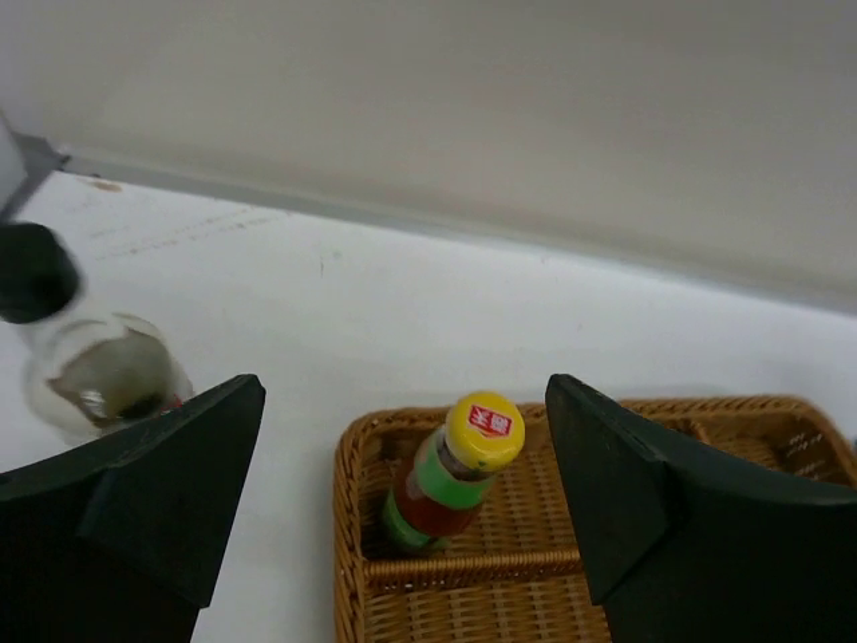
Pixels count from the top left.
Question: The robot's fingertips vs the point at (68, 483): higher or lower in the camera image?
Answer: In the camera image, the robot's fingertips appear higher than the point at (68, 483).

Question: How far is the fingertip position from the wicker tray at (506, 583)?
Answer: From the end effector fingertips to the wicker tray it is 0.276 metres.

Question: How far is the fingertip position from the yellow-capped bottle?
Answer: From the end effector fingertips to the yellow-capped bottle it is 0.117 metres.

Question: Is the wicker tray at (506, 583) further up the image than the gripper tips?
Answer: No.

